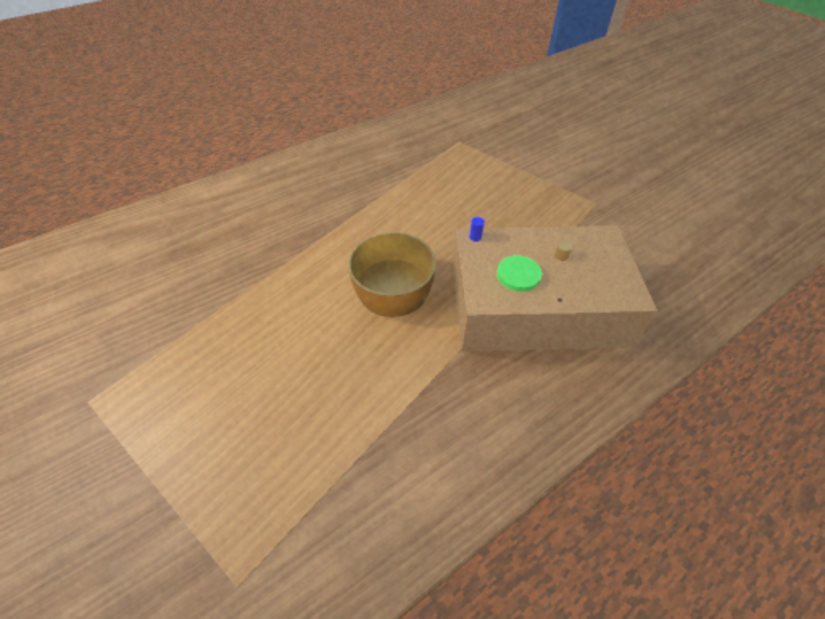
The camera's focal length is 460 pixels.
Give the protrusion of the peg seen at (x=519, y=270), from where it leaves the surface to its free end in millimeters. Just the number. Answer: 8
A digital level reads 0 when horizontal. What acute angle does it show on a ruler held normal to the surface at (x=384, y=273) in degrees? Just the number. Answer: 90
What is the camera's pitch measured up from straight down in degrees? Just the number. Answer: 39
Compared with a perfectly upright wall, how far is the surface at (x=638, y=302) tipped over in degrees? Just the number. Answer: 89
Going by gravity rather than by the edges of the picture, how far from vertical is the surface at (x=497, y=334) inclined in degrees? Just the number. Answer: 0
